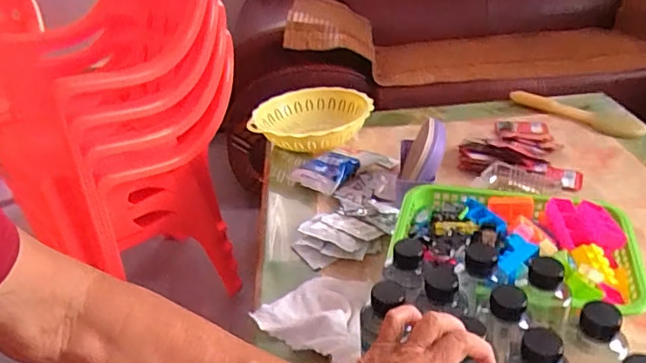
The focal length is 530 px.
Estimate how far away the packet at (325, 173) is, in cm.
97.0
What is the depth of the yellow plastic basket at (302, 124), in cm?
113.3
